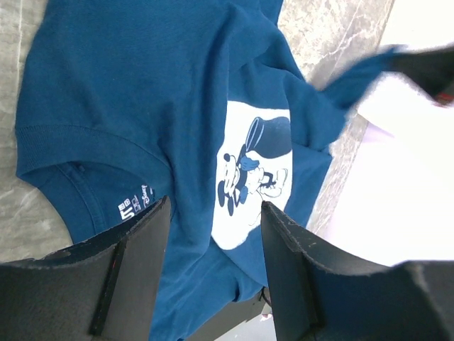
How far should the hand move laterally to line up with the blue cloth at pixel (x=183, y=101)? 3.2 centimetres left.
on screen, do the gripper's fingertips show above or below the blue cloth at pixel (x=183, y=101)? Below.
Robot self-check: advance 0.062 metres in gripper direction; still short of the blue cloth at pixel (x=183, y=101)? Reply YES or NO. YES.
